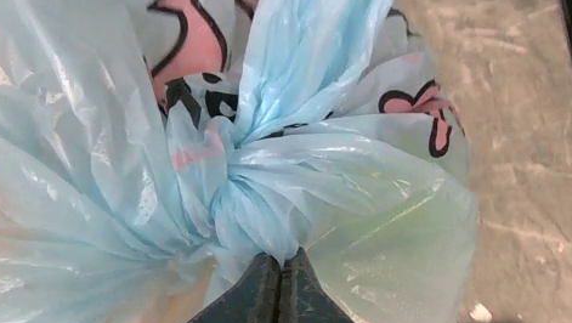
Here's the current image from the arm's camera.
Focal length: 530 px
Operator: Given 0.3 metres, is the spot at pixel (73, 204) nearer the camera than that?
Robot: yes
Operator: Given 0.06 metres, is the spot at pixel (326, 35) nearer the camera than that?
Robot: no
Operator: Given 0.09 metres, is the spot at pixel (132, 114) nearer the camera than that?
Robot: no
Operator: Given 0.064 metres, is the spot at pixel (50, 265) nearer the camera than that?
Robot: no
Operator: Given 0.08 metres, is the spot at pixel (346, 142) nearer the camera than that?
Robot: no
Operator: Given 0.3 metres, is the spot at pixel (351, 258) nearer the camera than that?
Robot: yes
